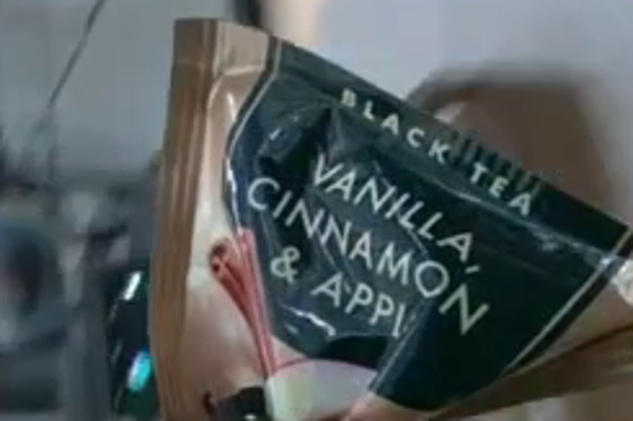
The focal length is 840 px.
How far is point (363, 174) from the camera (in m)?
0.10
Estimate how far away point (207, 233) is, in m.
0.11
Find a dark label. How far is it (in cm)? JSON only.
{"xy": [435, 264], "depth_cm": 9.1}
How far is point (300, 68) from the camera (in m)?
0.11
